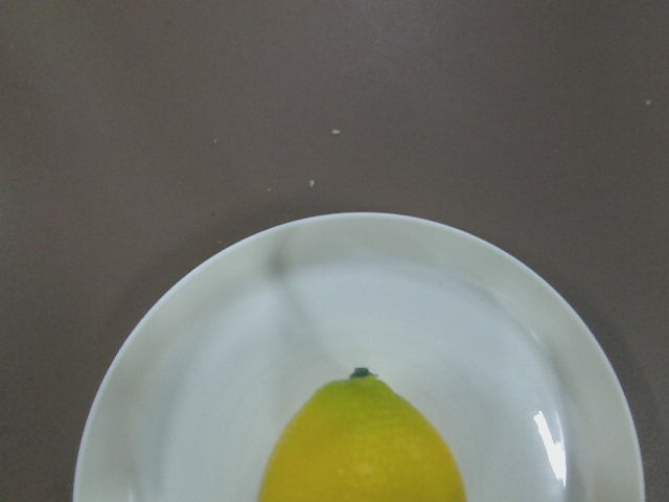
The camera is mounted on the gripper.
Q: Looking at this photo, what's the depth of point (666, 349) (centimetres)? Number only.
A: 18.7
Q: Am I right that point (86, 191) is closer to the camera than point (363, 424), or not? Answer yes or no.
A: no
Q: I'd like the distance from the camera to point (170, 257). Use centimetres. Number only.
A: 18.3
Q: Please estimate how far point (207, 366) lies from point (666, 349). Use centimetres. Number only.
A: 17.4
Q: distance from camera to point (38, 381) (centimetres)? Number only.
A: 17.7
